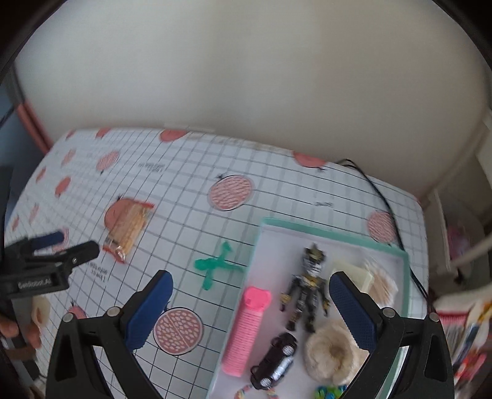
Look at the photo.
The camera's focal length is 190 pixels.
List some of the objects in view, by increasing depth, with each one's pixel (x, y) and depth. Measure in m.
black toy car: [265, 376], 0.143 m
beige scrunchie: [332, 355], 0.156 m
clear plastic packet: [383, 290], 0.182 m
pink plastic tube: [255, 300], 0.184 m
robot action figure: [310, 284], 0.191 m
clear plastic packet: [120, 239], 0.222 m
green plastic toy: [208, 265], 0.232 m
white tray: [279, 246], 0.241 m

